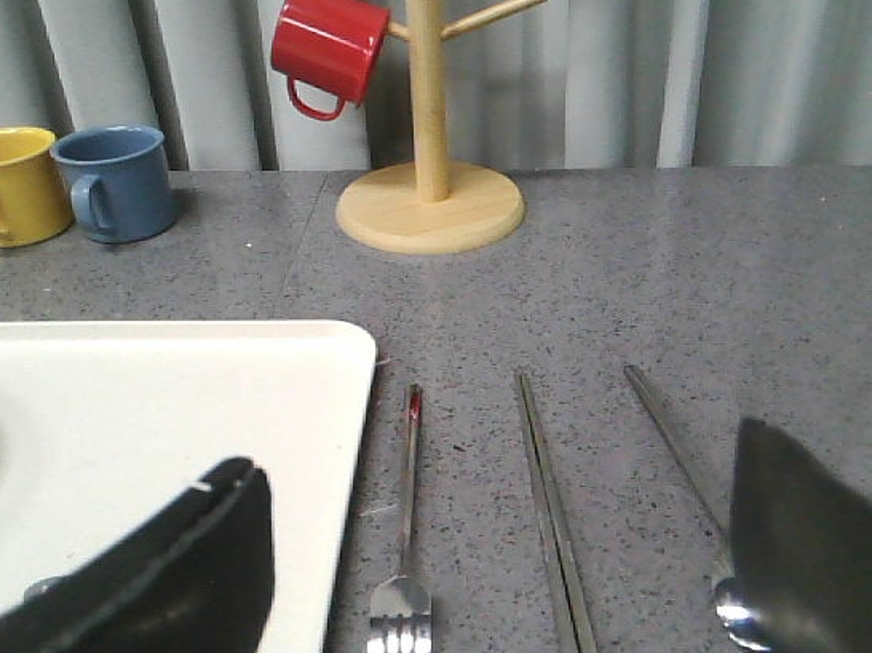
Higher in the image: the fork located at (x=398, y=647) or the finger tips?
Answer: the finger tips
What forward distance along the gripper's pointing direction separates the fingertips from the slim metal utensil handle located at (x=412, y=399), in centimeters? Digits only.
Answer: 28.3
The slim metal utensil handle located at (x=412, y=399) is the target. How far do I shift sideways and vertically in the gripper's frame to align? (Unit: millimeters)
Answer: left by 48 and down by 134
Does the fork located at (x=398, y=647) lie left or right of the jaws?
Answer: left
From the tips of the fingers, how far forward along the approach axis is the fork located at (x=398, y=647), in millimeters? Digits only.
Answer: 140
